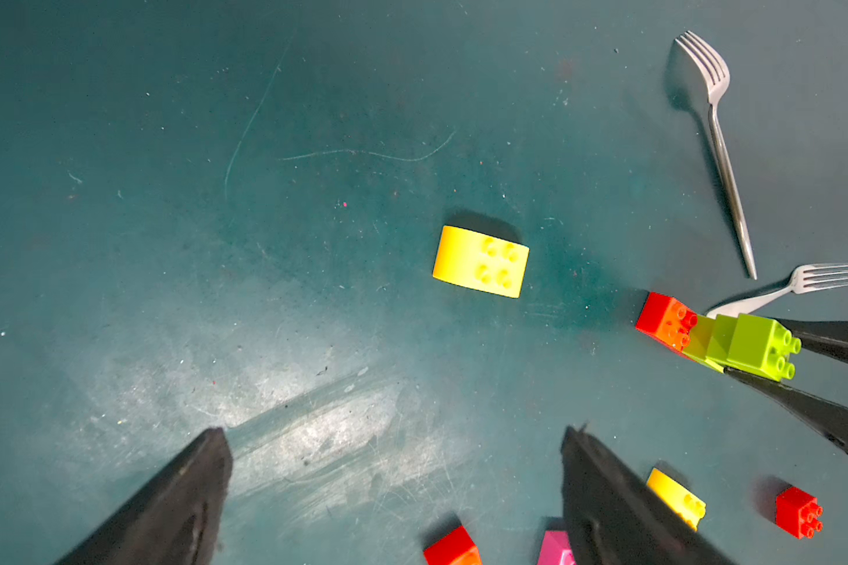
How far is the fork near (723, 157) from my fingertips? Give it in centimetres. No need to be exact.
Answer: 38 cm
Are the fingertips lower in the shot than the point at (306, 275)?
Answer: yes
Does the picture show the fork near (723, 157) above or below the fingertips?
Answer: above
